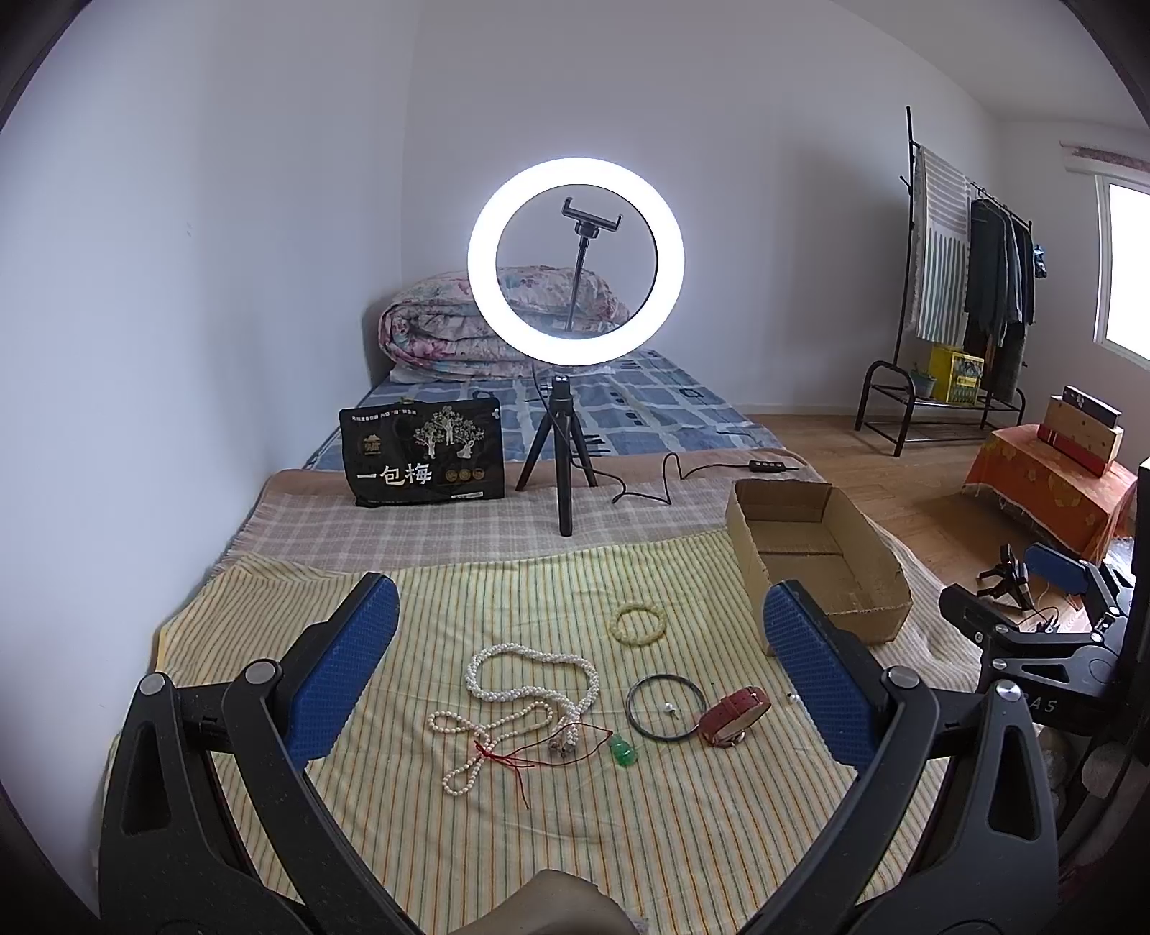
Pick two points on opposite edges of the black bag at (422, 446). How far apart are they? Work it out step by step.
Actual size ≈ 14.3 cm
Opposite edges: (419, 403), (426, 503)
Apparent size = √((426 - 419)² + (503 - 403)²) = 100 px
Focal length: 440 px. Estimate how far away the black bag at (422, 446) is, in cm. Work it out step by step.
Depth = focal length × actual size / apparent size = 440 × 14.3 / 100 = 62.9 cm
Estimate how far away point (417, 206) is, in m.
1.454
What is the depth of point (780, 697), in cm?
32.6
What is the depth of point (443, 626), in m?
0.406
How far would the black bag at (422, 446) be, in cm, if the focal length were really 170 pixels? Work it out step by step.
Depth = focal length × actual size / apparent size = 170 × 14.3 / 100 = 24.3 cm
